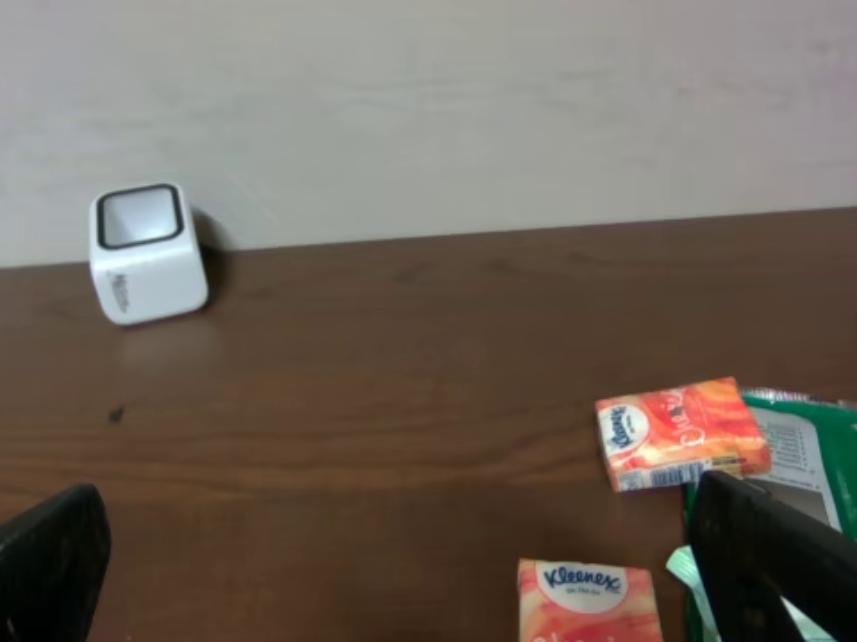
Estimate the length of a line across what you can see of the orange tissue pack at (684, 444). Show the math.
Actual span ~ 5.0 cm
Endpoints: (675, 387), (691, 480)
Apparent span = sqrt((691 - 675)**2 + (480 - 387)**2) = 94 px
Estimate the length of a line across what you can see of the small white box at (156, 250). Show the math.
Actual span ~ 8.7 cm
Endpoints: (91, 264), (197, 242)
Apparent span = sqrt((197 - 91)**2 + (264 - 242)**2) = 108 px
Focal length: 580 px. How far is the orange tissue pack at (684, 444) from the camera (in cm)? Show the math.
Depth = focal length * actual span / apparent span = 580 * 5.0 / 94 = 30.9 cm
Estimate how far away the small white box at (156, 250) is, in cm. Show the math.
Depth = focal length * actual span / apparent span = 580 * 8.7 / 108 = 46.7 cm
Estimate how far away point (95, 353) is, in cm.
46.5
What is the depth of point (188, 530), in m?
0.307
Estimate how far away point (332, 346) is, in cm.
45.1
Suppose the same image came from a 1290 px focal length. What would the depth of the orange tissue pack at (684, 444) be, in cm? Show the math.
Depth = focal length * actual span / apparent span = 1290 * 5.0 / 94 = 68.6 cm
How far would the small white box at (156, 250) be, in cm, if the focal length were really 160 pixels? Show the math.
Depth = focal length * actual span / apparent span = 160 * 8.7 / 108 = 12.9 cm
